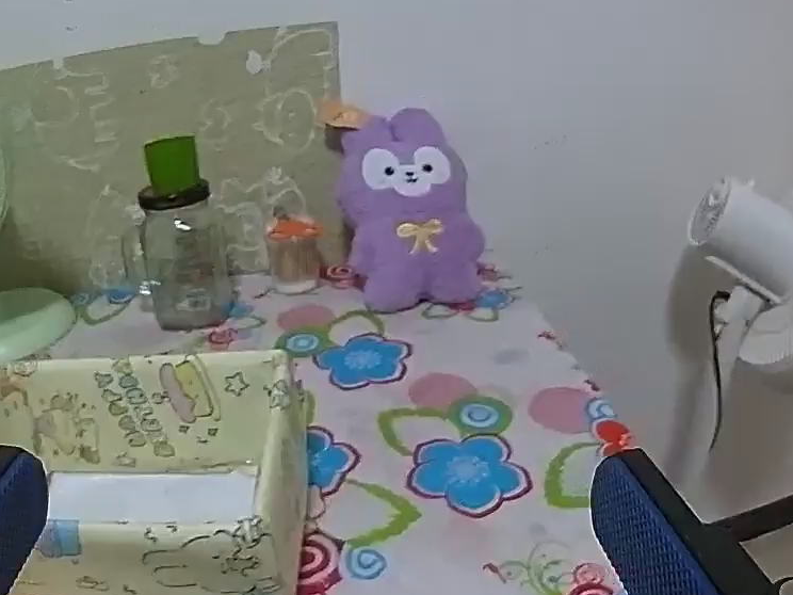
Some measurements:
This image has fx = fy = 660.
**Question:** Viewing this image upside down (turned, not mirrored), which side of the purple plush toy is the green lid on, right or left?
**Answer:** Right.

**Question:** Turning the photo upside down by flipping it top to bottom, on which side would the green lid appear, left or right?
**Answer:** Left.

